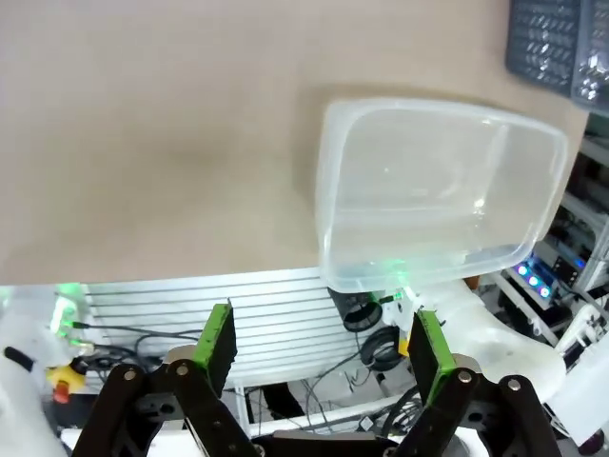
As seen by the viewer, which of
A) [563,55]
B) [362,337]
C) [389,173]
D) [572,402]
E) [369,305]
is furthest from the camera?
[572,402]

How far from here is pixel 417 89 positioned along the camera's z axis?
0.372 m

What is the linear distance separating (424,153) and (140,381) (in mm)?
420

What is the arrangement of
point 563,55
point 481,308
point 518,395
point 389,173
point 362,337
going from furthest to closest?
point 362,337 > point 481,308 > point 389,173 > point 563,55 > point 518,395

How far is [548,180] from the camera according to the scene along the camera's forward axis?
391mm

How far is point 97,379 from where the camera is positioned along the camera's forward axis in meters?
0.674

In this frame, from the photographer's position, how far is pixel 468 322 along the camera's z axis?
54.8 cm

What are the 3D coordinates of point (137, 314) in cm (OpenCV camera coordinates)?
(-33.5, 16.3, 62.5)

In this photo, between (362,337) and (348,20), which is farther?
(362,337)

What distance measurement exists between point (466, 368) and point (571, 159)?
0.639 meters

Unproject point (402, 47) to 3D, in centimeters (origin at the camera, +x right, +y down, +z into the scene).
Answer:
(11.1, -21.0, 33.9)

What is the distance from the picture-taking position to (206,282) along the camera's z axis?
63.0cm

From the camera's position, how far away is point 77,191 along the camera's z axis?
336 millimetres

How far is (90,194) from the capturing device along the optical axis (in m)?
0.343

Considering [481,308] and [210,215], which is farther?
[481,308]

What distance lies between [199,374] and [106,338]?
671mm

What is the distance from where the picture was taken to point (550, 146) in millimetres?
366

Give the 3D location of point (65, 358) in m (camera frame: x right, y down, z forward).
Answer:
(-0.471, 0.246, 0.532)

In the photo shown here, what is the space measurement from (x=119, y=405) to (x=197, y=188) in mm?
320

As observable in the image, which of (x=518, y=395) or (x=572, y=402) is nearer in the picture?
(x=518, y=395)

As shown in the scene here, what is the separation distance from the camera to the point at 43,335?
46.2cm

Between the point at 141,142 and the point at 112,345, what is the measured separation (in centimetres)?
50.8

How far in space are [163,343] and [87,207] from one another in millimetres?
422
